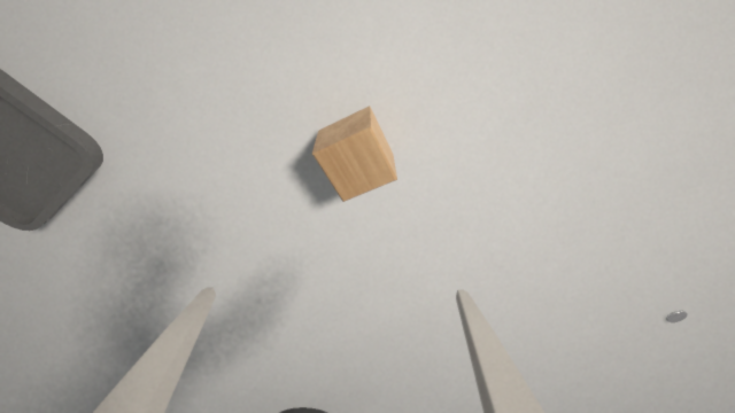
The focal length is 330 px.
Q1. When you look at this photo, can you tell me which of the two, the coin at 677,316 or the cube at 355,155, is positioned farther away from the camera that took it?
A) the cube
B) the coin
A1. B

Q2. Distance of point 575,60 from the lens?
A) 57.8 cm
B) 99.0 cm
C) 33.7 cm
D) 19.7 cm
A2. D

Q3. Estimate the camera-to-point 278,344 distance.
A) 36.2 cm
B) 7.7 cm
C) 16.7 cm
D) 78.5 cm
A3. A

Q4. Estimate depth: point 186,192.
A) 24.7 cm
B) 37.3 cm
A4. A

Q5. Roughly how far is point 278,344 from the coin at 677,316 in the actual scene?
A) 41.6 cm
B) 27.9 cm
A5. A

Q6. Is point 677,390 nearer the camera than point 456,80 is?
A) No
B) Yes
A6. A

